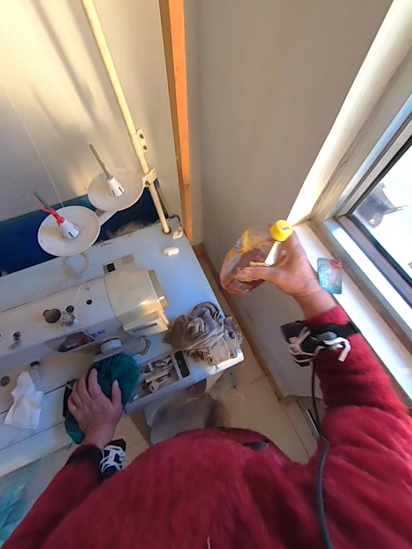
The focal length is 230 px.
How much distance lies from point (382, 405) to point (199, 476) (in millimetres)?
258

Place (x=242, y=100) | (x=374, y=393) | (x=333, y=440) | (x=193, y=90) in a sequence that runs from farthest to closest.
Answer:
(x=193, y=90), (x=242, y=100), (x=374, y=393), (x=333, y=440)

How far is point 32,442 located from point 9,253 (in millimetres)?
716

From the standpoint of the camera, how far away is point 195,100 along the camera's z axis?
77.8cm

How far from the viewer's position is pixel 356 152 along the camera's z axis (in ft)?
1.378

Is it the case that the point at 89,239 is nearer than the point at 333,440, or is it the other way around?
the point at 333,440

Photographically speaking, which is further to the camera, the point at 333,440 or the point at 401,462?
the point at 333,440

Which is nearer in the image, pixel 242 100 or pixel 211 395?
pixel 242 100

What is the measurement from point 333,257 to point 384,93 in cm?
31.8

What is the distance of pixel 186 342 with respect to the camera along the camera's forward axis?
23.57 inches

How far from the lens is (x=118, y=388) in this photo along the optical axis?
1.782 feet

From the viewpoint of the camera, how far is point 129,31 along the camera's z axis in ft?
1.917

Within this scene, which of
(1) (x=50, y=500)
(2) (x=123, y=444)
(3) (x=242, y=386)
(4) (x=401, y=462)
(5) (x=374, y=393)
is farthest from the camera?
(3) (x=242, y=386)

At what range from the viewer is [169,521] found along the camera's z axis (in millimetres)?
204

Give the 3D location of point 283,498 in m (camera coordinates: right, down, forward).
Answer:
(0.065, 0.186, 0.188)

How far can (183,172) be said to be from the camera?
0.487m

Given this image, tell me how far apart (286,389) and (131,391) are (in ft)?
2.682

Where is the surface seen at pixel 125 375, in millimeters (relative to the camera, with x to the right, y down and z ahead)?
(-200, 249, 562)

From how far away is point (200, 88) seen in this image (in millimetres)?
726

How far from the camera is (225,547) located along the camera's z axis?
0.552ft

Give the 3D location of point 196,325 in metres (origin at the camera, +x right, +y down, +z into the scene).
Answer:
(-0.025, 0.131, 0.581)

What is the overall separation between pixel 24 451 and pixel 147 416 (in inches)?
28.28

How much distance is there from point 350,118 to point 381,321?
1.324 feet
